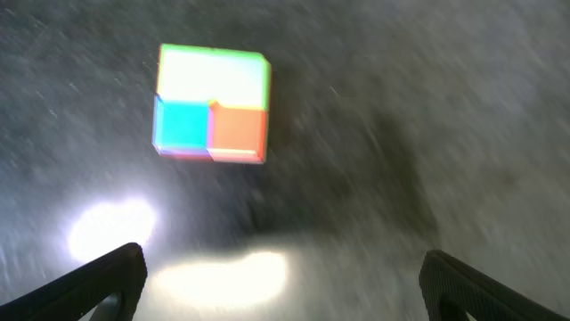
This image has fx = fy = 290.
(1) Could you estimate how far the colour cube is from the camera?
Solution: 5.4 inches.
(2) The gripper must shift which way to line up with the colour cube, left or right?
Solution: Left.
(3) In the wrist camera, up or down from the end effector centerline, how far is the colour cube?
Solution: 1.6 inches up.
